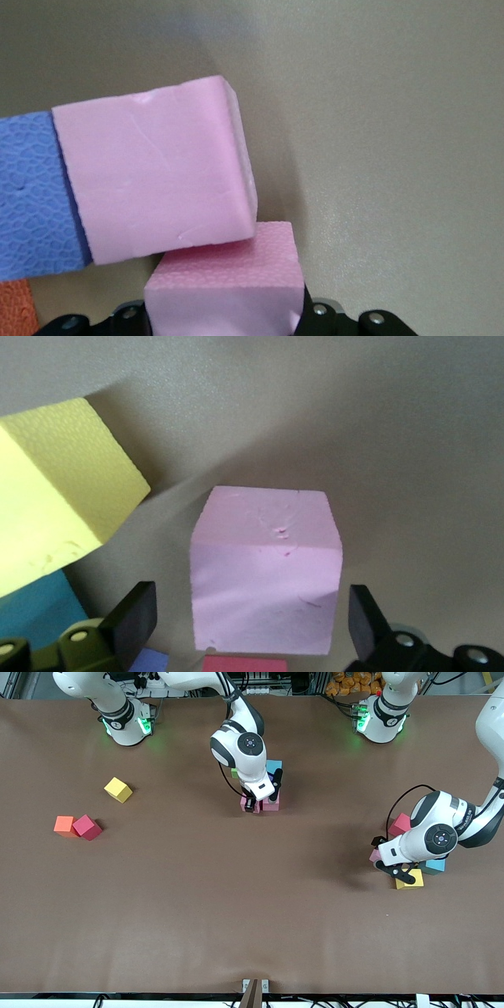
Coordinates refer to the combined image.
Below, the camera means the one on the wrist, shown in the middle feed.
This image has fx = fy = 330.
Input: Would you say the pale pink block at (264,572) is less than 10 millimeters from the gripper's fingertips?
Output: No
